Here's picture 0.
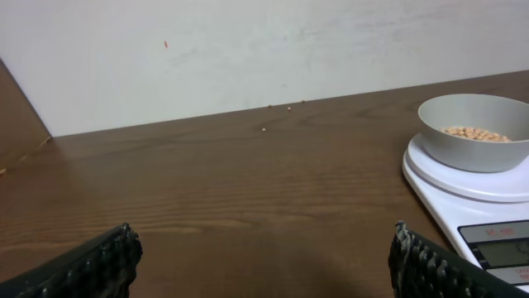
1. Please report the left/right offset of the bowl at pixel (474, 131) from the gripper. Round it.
Right by 25 cm
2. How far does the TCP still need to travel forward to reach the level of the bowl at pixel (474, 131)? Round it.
23 cm
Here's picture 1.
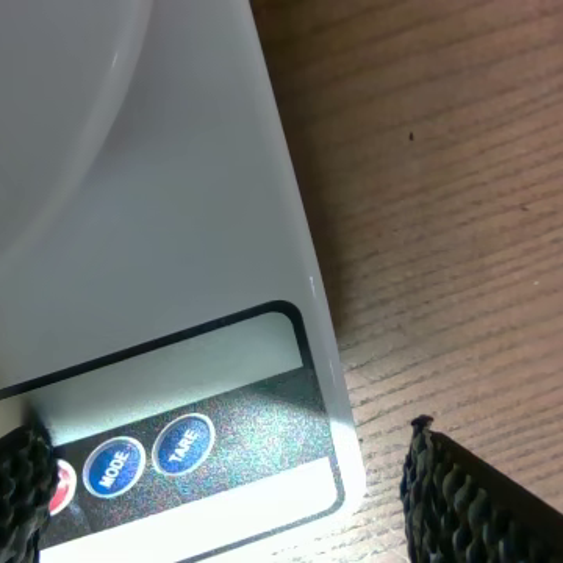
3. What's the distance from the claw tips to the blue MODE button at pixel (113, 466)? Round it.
2 cm
